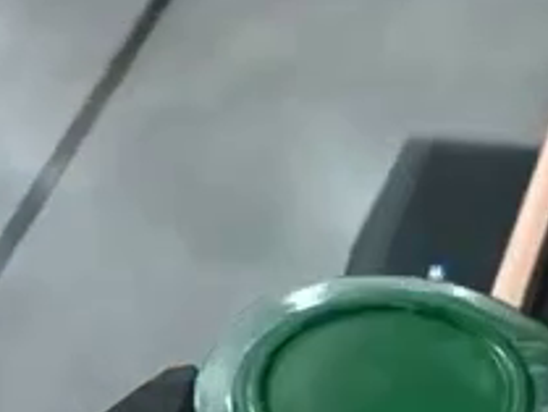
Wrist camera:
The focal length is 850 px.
Prompt: How far away does the green-lidded jar at column 389, row 410 sit from the point where this was shot in cm? Just the number.
Response: 9

Prompt: How far away from the viewer does point column 30, row 342 sit in cm? Just the number.
Response: 180

Prompt: So how far away from us is point column 197, row 318 in this picture in cm? Just the number.
Response: 163

Prompt: How much distance separates the camera from point column 24, row 177 in cm? Just the number.
Response: 215

